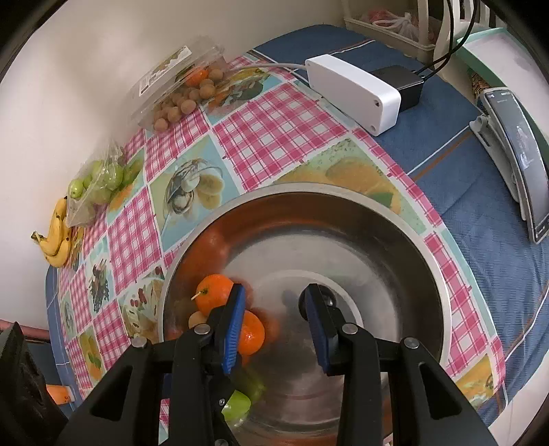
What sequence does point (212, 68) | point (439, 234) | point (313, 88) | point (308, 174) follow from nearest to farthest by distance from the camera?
point (439, 234) → point (308, 174) → point (313, 88) → point (212, 68)

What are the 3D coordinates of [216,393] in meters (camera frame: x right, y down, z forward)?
(-0.032, 0.090, 0.092)

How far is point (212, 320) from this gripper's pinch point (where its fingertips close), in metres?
0.05

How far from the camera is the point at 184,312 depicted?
178 millimetres

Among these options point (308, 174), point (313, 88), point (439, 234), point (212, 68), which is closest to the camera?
point (439, 234)

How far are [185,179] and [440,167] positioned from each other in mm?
287

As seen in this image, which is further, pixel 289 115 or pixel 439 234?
pixel 289 115

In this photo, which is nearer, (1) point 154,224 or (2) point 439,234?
(2) point 439,234

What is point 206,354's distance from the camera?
69 mm

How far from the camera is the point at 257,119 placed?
0.23 metres

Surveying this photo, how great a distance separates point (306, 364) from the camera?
5.82 inches

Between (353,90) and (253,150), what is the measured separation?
125mm

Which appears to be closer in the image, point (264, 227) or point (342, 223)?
point (342, 223)

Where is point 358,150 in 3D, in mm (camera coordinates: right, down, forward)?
(82, -82, 179)

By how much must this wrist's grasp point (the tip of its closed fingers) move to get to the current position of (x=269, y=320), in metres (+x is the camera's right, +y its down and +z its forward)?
(-0.005, 0.035, 0.038)

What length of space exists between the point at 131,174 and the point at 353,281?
0.38 metres

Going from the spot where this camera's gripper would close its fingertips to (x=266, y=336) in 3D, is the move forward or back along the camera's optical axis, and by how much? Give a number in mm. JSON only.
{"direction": "forward", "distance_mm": 35}

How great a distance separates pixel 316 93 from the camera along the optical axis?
21.3cm

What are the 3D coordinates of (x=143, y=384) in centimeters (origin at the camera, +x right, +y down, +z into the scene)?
(-4.4, 5.0, 4.7)

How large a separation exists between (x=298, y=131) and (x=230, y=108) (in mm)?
117

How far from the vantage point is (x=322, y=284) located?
0.16 meters

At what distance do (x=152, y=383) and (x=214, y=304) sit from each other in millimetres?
102

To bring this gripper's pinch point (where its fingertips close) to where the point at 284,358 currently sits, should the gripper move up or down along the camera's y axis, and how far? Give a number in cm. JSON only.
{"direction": "down", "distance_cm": 6.5}

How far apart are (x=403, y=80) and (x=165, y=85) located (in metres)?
0.30

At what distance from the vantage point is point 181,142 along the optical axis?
263 mm

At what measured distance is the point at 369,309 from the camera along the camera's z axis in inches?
5.61

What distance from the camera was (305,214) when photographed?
0.16 m
